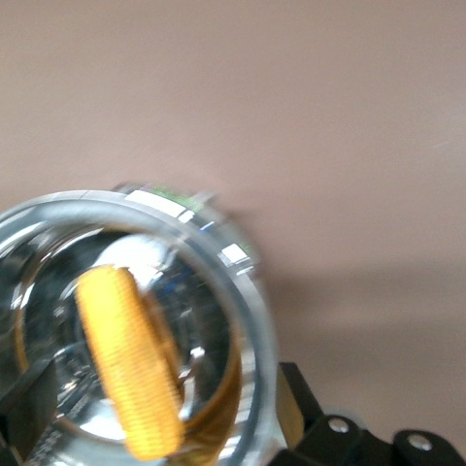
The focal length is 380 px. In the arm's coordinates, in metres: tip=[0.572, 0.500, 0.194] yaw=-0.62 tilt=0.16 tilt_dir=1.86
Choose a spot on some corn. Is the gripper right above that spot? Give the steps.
Corn: pixel (130, 361)
Where the gripper would land: (208, 292)
Offset right in the picture ≈ -0.037 m
Offset up in the picture ≈ -0.019 m
Picture right, in the arm's axes = (cos(yaw), sin(yaw)) = (cos(-0.62), sin(-0.62)) = (0.814, -0.581)
Picture up, in the arm's axes = (-sin(yaw), cos(yaw)) = (0.581, 0.814)
Move = offset right · picture right + offset up · picture up = -0.037 · (0.814, -0.581) + (-0.019) · (0.581, 0.814) = (-0.041, 0.006) m
New position = tip + move = (0.572, 0.500) + (-0.041, 0.006) = (0.531, 0.506) m
Length of the move = √((-0.041)² + 0.006²) = 0.041 m
Lined up (within 0.02 m)? 0.041 ≥ 0.02, so no
